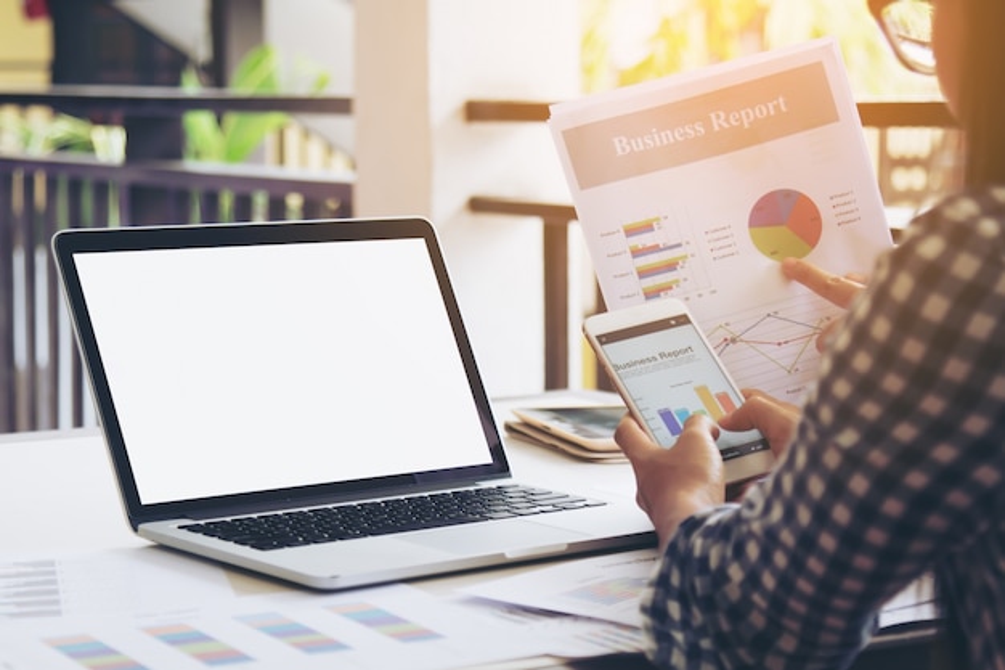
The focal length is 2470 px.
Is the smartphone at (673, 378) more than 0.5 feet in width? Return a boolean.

false

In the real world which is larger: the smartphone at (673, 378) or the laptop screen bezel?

That would be the laptop screen bezel.

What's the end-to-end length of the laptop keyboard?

Approximately 0.9 feet.

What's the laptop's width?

About 0.9 feet, judging by the image.

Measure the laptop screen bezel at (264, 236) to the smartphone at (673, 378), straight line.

About 1.0 feet, straight-line.

